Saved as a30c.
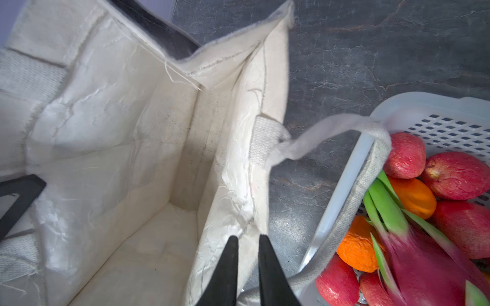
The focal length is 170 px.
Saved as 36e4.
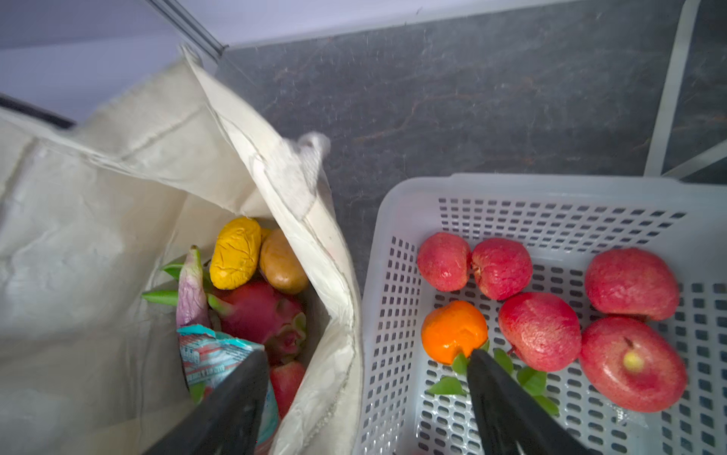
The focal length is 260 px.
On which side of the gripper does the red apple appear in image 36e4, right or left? Right.
